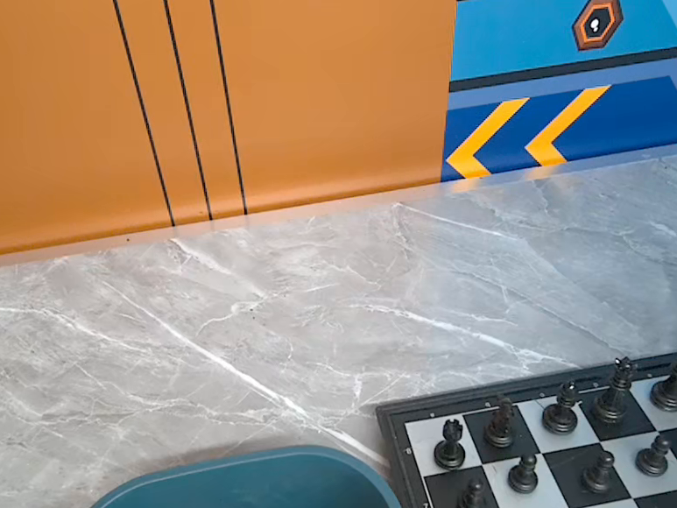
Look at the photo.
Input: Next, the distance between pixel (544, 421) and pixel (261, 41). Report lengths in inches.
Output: Somewhere around 14.2 inches.
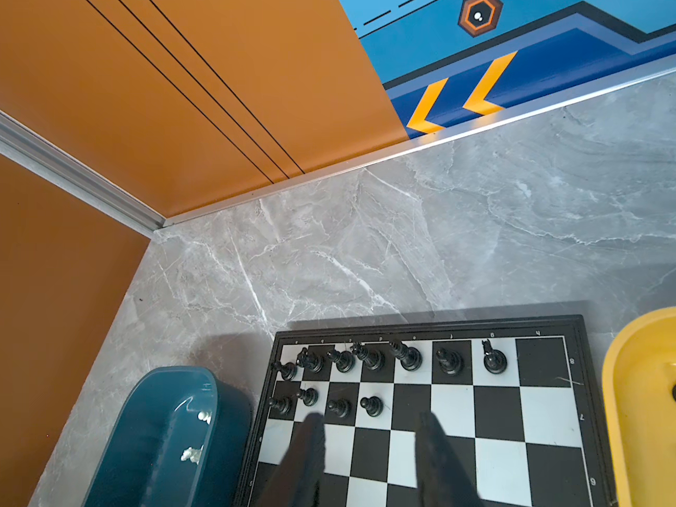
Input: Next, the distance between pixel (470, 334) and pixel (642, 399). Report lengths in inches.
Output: Somewhere around 4.8 inches.
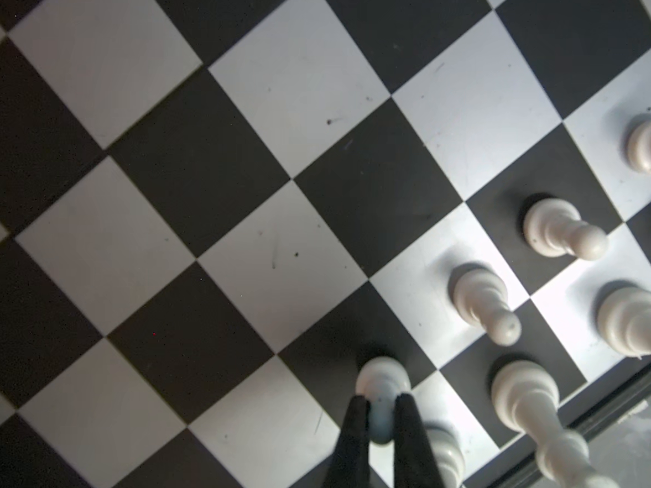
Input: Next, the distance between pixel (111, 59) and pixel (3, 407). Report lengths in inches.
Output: Somewhere around 4.1 inches.
